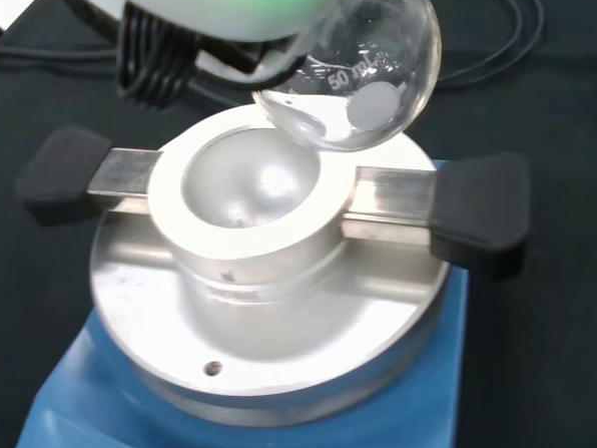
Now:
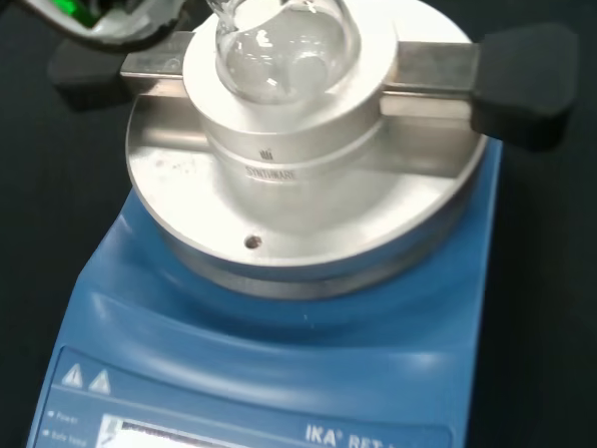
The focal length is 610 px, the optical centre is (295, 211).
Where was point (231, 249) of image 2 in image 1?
[191, 375]
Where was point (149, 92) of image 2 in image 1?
[116, 208]
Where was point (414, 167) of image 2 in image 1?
[378, 289]
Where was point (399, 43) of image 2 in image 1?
[358, 168]
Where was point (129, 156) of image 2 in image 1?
[93, 272]
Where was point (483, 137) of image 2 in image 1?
[444, 264]
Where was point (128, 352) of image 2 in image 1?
out of view
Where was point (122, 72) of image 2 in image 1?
[89, 190]
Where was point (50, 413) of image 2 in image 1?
out of view
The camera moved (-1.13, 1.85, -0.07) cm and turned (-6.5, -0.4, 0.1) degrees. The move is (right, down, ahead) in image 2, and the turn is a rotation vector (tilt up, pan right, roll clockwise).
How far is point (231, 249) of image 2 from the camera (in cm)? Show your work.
Match in image 1: (191, 375)
Lens distortion: small
Corrected for the turn = (191, 375) rotated by (6.5, 0.4, -0.1) degrees = (198, 303)
Parallax in y = 303 − 249 = 54 px
Pixels from centre = 303 − 211 = 92 px
Depth = (focal length × move down − pixels from centre × move ahead) ÷ parallax = (610 × 1.85 − 92 × (-0.07)) ÷ 54 = (1128.5 − (-6.44)) ÷ 54 = 1134.94 ÷ 54 = 21.0 cm
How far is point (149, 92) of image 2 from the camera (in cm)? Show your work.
Match in image 1: (116, 208)
Lens distortion: small
Corrected for the turn = (116, 208) rotated by (6.5, 0.4, -0.1) degrees = (119, 139)
Parallax in y = 139 − 92 = 47 px
Pixels from centre = 139 − 211 = -72 px
Depth = (focal length × move down − pixels from centre × move ahead) ÷ parallax = (610 × 1.85 − (-72) × (-0.07)) ÷ 47 = (1128.5 − 5.04) ÷ 47 = 1123.46 ÷ 47 = 23.9 cm
